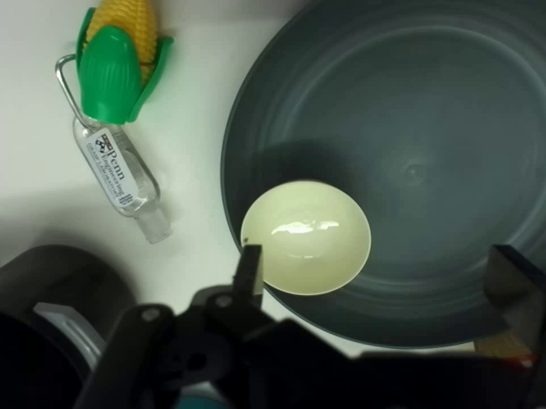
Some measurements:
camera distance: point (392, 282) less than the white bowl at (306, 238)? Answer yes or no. No.
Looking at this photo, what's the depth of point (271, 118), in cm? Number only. 27.5
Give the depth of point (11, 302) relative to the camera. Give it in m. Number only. 0.250
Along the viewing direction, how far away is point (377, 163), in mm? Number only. 283
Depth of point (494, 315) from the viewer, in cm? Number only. 29.2
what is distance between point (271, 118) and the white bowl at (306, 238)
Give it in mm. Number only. 82
